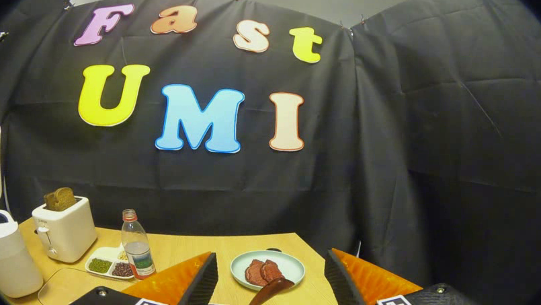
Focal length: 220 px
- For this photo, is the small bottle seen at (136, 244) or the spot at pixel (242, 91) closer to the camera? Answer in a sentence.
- The small bottle seen at (136, 244) is in front.
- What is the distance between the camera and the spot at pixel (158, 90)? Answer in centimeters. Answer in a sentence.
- It's about 78.7 centimeters away.
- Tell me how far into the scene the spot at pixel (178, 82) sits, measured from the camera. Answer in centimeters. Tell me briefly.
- About 81.3 centimeters.
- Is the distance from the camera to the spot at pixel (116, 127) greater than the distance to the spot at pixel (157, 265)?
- Yes
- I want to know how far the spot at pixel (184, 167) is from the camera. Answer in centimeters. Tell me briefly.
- About 80.9 centimeters from the camera.
